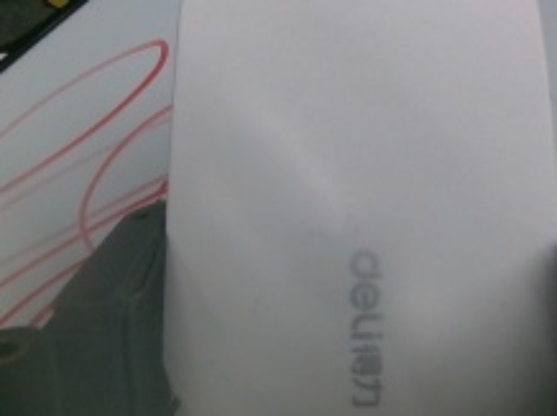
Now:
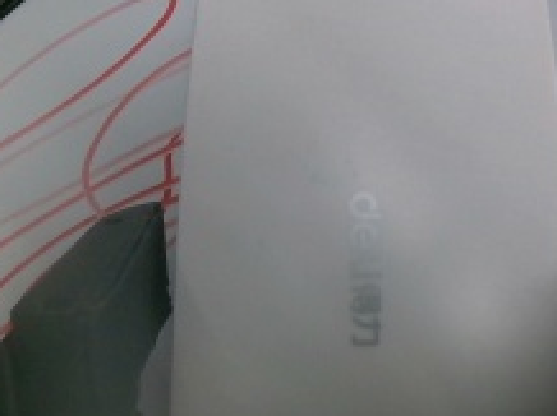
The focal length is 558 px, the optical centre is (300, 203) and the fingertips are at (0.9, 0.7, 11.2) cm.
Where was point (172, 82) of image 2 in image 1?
[161, 132]
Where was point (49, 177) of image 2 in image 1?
[49, 219]
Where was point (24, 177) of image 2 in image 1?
[25, 219]
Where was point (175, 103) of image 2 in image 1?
[162, 150]
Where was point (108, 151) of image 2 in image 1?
[103, 195]
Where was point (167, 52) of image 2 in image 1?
[157, 102]
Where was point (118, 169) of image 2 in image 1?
[112, 213]
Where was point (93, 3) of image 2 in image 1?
[90, 55]
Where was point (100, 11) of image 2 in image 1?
[97, 62]
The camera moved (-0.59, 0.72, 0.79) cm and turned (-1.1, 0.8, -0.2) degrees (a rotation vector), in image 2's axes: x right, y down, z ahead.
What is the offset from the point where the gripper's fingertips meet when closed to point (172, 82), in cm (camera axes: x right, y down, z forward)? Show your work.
Same point in image 1: (161, 132)
Lens distortion: small
Corrected for the turn = (161, 132) rotated by (1.1, -0.8, 0.2) degrees = (153, 120)
Disparity in y = 120 - 82 = 38 px
Pixels from centre = 120 - 203 = -83 px
Depth = (focal length * move down - pixels from centre * move ahead) / disparity = (558 * 0.72 - (-83) * 0.79) / 38 = (401.76 - (-65.57)) / 38 = 467.33 / 38 = 12.3 cm
Right of the camera = (x - centre x) * depth / focal length = (172 - 300) * 12.3 / 558 = -2.8 cm
Down from the camera = (y - centre y) * depth / focal length = (82 - 203) * 12.3 / 558 = -2.7 cm
From the fingertips = (right, down, depth) - fingertips = (-2.8, -2.7, 12.3) - (0.9, 0.7, 11.2) = (-3.7, -3.4, 1.1) cm
Between the fingers? no
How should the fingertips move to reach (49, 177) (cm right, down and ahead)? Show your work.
Same point in image 1: (49, 219)
Lens distortion: small
Corrected for the turn = (49, 219) rotated by (1.1, -0.8, 0.2) degrees = (40, 207)
Disparity in y = 207 - 177 = 30 px
Pixels from centre = 207 - 203 = 4 px
Depth = (focal length * move down - pixels from centre * move ahead) / disparity = (558 * 0.72 - 4 * 0.79) / 30 = (401.76 - 3.16) / 30 = 398.6 / 30 = 13.3 cm
Right of the camera = (x - centre x) * depth / focal length = (49 - 300) * 13.3 / 558 = -6.0 cm
Down from the camera = (y - centre y) * depth / focal length = (177 - 203) * 13.3 / 558 = -0.6 cm
From the fingertips = (right, down, depth) - fingertips = (-6.0, -0.6, 13.3) - (0.9, 0.7, 11.2) = (-6.9, -1.3, 2.1) cm
Between the fingers? no
